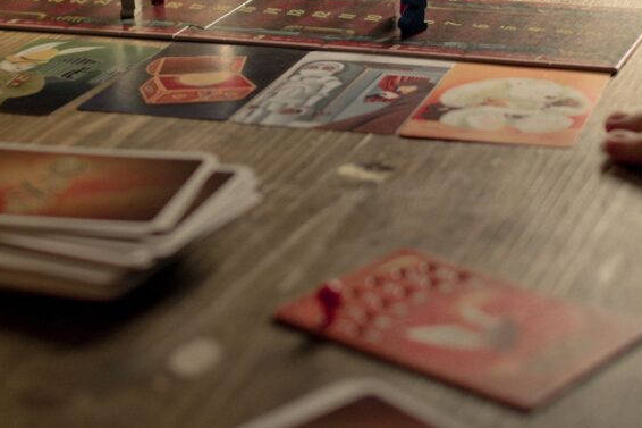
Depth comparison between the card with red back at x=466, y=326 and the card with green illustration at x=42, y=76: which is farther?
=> The card with green illustration
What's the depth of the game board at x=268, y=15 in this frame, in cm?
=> 86.7 cm
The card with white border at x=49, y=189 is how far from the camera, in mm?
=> 663 mm
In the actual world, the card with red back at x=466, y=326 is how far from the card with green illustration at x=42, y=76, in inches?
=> 10.7 in
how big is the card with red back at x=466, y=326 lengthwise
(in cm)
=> 11.4 cm
